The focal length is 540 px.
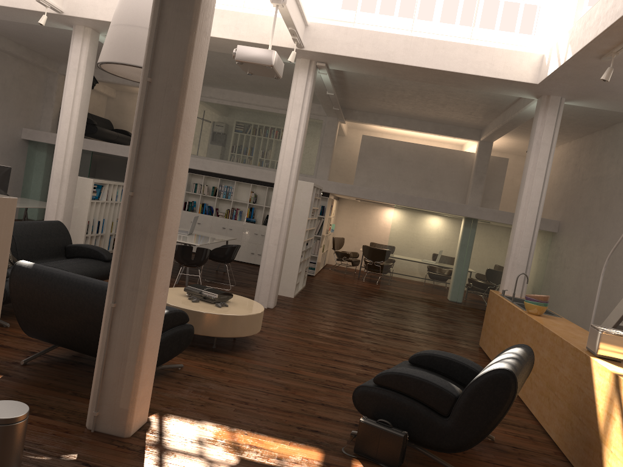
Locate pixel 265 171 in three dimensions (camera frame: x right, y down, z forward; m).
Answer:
(-1.39, -1.89, 16.35)

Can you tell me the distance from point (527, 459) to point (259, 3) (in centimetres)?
950

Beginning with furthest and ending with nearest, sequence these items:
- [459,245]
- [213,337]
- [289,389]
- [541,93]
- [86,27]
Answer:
[459,245], [86,27], [541,93], [213,337], [289,389]

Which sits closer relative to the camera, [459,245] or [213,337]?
[213,337]

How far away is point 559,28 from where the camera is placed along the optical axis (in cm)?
925

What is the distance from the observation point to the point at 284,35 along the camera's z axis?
32.5 feet

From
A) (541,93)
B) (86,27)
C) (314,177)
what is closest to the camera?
(541,93)

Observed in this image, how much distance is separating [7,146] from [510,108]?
14704 millimetres

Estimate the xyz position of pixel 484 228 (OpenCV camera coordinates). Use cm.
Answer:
(514, -14, 1602)

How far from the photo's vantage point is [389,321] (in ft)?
38.4

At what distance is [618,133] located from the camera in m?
12.5

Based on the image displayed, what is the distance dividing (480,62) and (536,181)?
2.45 metres

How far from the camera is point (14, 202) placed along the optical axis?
390 centimetres

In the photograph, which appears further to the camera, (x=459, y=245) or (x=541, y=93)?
(x=459, y=245)

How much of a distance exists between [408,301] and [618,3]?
989 cm

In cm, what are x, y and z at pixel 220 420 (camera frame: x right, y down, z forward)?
(-89, 183, 528)

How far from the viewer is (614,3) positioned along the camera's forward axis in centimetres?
649

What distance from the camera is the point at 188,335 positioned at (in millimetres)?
6368

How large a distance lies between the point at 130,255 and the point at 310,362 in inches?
153

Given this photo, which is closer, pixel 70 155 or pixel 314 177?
pixel 70 155

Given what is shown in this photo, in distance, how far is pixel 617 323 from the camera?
8791 mm

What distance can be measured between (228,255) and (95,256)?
319 cm

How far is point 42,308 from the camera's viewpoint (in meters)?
5.47
